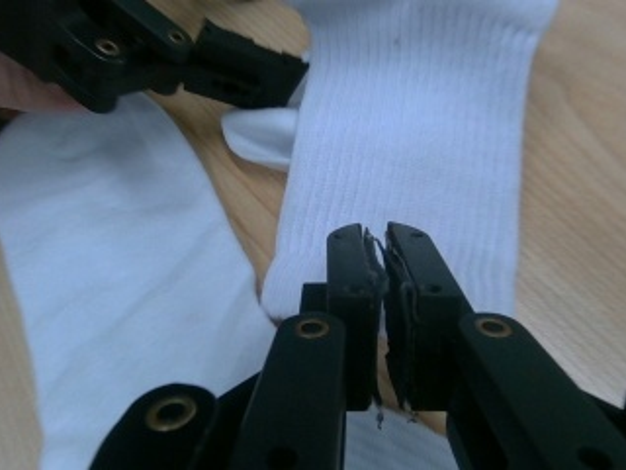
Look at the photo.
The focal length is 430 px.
Query: Which of the flat sock at pixel <120, 255> or the ribbed sock at pixel <413, 118> is the shorter distance from the camera?
Result: the ribbed sock
Query: How far away does the spot at pixel <24, 194> sit from the point where this was shot? No need to be exact.
Result: 19 cm
Query: What is the distance between the camera and the spot at pixel <134, 230>? No need to be exact.
Result: 16 cm
Query: What's the length of the vector from the ribbed sock at pixel <413, 118> to the flat sock at pixel <120, 255>? No need to be exact.
Result: 12 cm
Query: which is nearer, the spot at pixel <132, 241> or the spot at pixel <519, 69>
Result: the spot at pixel <519, 69>
Query: Tell me how far it is between the spot at pixel <452, 222> and the spot at pixel <132, 241>. No need to be exact.
Result: 12 cm
